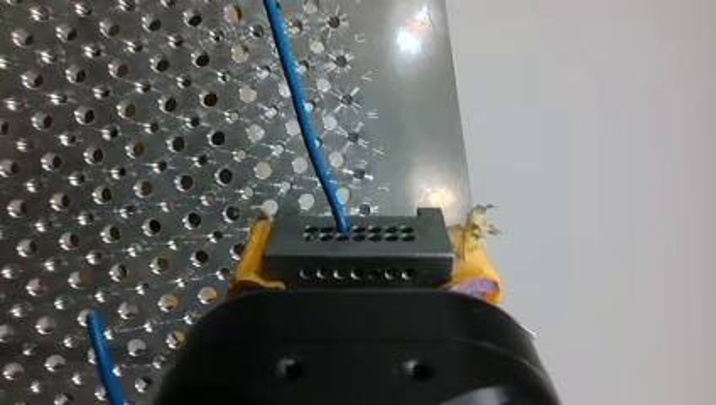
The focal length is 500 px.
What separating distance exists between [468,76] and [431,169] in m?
0.058

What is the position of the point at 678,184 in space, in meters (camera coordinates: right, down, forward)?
(0.202, -0.015, 0.318)

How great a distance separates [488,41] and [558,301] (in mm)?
162

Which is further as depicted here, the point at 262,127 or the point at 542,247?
the point at 542,247

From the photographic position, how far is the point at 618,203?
312mm

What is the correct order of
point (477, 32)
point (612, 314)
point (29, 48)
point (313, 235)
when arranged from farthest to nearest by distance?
point (612, 314), point (477, 32), point (29, 48), point (313, 235)

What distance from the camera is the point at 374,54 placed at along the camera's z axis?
272mm

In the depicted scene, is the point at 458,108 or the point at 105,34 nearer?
the point at 105,34

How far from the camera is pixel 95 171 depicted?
0.835ft

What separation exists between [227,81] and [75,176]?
0.292 ft

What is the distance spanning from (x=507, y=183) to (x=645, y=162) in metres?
0.091

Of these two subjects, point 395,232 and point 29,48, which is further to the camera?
point 29,48

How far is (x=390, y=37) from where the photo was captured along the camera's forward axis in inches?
10.75

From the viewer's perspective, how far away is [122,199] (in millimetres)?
258

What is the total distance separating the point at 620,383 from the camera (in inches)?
12.80

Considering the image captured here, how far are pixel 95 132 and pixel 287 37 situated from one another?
108 mm

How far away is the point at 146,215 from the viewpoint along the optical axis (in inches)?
10.24

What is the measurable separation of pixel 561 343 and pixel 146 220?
25.5cm

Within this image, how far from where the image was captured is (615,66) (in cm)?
30.4

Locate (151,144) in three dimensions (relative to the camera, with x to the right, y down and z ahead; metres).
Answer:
(-0.104, -0.033, 0.257)

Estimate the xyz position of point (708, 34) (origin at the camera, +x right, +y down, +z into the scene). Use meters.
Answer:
(0.217, -0.108, 0.311)

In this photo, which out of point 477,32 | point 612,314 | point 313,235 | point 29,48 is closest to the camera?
point 313,235

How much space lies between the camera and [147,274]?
0.861 feet
